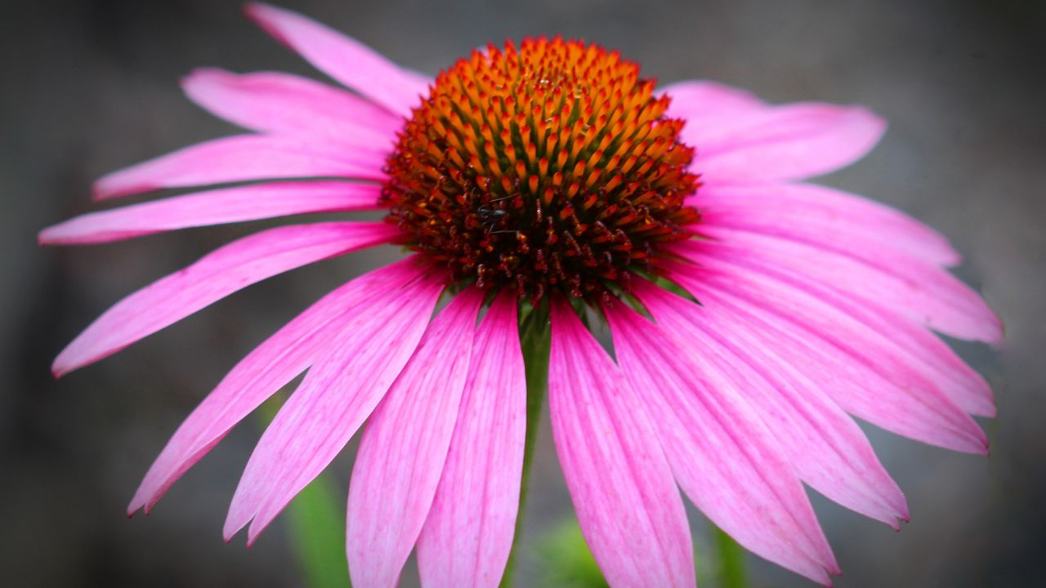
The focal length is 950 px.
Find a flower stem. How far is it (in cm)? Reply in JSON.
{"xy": [534, 404], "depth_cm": 9.3}
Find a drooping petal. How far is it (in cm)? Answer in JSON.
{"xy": [215, 282], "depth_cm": 9.5}
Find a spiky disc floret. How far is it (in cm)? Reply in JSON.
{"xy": [542, 171], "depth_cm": 9.8}
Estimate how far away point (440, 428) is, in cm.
8.1
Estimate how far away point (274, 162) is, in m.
0.111
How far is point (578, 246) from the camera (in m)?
0.096
